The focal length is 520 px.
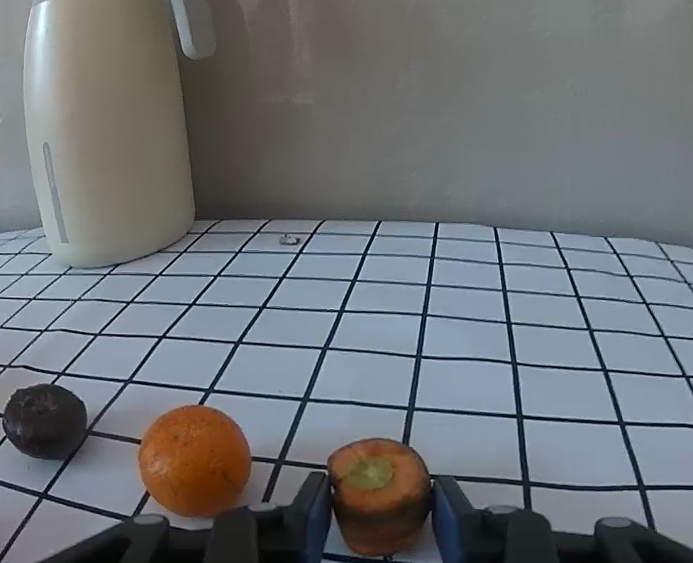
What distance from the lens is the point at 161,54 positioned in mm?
355

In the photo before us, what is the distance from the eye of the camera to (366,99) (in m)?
0.412

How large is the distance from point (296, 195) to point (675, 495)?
0.373 meters

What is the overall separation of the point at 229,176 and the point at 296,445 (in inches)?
12.36

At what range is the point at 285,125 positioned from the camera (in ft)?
1.422

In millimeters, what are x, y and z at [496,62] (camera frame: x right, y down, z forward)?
(112, -175, 379)

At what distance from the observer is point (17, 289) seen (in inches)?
14.22

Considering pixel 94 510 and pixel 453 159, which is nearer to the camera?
pixel 94 510

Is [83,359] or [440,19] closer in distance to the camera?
[83,359]

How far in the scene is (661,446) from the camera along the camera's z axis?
0.610 ft

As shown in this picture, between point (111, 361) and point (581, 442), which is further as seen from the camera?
point (111, 361)

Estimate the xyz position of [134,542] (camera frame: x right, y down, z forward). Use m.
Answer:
(-0.036, 0.042, 0.076)

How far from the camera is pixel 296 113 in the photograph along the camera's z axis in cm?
42.7

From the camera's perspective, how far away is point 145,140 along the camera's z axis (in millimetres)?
362

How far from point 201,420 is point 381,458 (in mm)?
65

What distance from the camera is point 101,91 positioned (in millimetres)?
332

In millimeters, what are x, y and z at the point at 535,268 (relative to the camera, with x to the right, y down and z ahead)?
(127, -11, 345)

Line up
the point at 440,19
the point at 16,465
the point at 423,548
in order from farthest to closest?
the point at 440,19 → the point at 16,465 → the point at 423,548

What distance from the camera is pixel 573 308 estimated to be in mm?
295

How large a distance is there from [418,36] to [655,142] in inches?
8.20

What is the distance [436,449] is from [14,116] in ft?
1.794

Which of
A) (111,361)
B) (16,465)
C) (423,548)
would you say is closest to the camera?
(423,548)

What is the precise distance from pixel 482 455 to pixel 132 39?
35.0 centimetres
